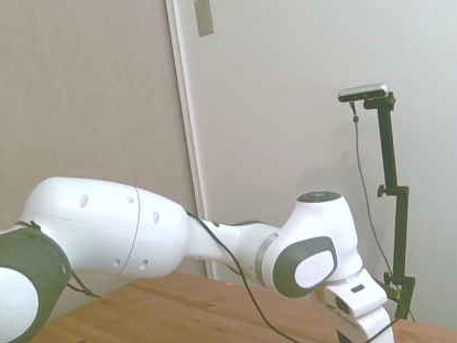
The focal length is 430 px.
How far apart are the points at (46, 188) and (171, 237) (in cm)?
14.2
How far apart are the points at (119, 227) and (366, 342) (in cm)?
42.1
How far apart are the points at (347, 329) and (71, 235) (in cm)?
47.4
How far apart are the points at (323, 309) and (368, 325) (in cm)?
14.9
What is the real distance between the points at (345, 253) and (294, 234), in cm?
9.3
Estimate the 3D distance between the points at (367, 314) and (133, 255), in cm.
36.4
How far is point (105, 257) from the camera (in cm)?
46.8
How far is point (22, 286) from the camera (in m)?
0.375
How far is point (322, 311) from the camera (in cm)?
78.7
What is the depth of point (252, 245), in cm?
65.6
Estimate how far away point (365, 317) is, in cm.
64.0
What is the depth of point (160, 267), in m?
0.500
